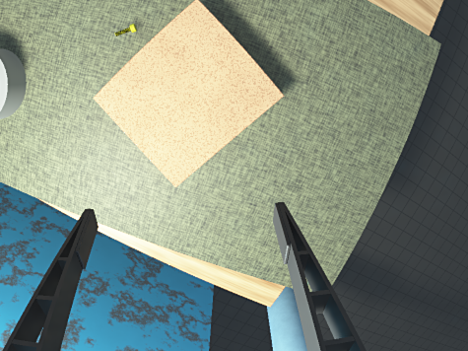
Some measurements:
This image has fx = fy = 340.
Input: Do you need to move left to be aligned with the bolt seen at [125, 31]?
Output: Yes.
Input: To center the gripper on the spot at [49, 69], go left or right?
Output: Left.
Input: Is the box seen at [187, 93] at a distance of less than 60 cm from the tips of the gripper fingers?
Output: Yes.
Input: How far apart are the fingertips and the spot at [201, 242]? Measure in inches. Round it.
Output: 14 in.
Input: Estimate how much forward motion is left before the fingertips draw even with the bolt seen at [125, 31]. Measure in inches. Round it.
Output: 13 in.
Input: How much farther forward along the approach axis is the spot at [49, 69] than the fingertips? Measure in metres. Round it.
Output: 0.33 m.
